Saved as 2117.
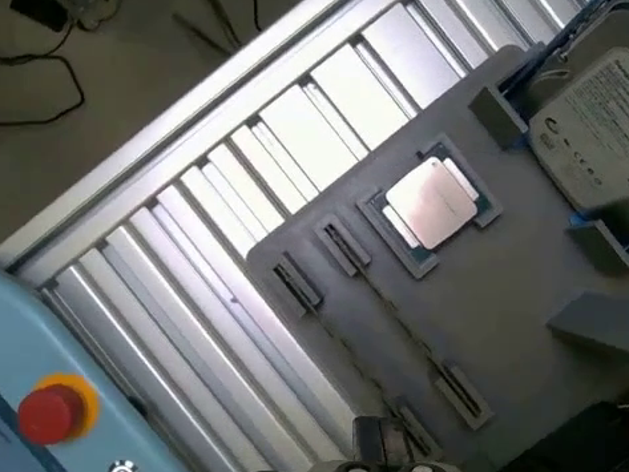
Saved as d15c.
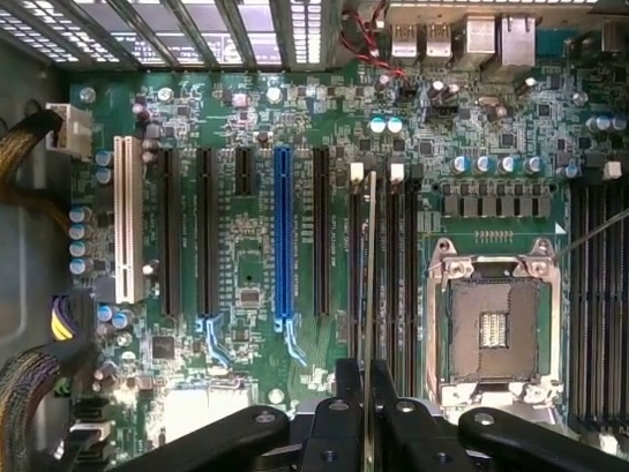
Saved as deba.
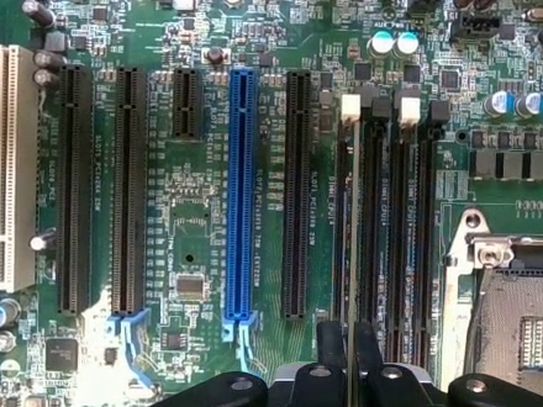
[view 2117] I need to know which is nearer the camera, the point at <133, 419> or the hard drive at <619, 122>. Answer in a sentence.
The hard drive at <619, 122> is closer to the camera.
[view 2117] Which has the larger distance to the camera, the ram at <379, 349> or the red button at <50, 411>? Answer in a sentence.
That would be the ram.
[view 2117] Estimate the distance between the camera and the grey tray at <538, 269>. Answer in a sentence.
It's about 30.3 centimetres away.
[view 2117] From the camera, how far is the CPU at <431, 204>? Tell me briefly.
Roughly 29.6 centimetres from the viewpoint.
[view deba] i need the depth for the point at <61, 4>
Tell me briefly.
18.5 centimetres, roughly.
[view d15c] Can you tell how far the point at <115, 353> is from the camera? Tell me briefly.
Looks like 24.9 centimetres.
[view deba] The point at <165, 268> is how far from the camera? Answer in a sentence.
It's 18.7 centimetres away.
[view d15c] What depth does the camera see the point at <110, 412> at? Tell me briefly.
Estimated at 25.0 centimetres.
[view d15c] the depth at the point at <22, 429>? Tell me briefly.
Roughly 17.0 centimetres.
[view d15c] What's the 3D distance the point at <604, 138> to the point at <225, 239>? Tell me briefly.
21.8 centimetres
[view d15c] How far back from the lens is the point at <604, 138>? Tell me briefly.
Roughly 24.8 centimetres.
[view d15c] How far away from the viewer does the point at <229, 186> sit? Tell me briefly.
Estimated at 24.8 centimetres.
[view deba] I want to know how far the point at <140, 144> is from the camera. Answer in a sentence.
That's 18.3 centimetres.
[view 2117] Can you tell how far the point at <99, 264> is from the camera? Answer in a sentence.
It's about 32.9 centimetres away.
